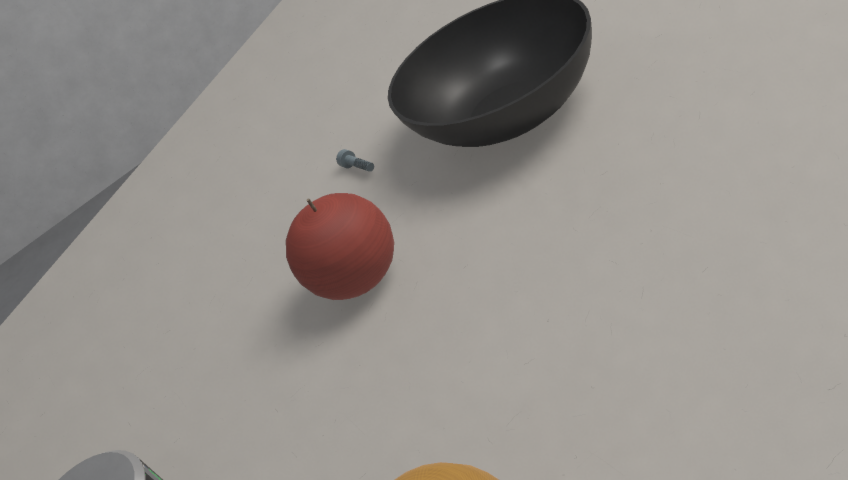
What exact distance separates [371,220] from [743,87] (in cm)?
26.7

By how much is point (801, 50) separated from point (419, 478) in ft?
1.33

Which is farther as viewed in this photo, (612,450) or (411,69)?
(411,69)

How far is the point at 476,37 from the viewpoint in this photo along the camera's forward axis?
0.72 m

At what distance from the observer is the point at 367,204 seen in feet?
1.88

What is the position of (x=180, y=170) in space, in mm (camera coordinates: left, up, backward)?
(247, 71, -866)

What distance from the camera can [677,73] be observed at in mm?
621

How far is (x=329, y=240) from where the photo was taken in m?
0.55

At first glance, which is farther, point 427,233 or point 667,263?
point 427,233

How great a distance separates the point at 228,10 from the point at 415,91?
7.337 feet

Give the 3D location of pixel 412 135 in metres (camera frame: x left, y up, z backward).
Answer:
(0.010, 0.088, -0.719)

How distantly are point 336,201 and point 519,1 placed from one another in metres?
0.25

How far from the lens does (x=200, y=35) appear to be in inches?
107.94

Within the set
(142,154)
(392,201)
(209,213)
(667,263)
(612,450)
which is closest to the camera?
(612,450)

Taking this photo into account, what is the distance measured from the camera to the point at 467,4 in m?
0.85

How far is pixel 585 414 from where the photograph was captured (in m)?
0.44

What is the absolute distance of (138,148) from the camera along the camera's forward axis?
9.120 ft
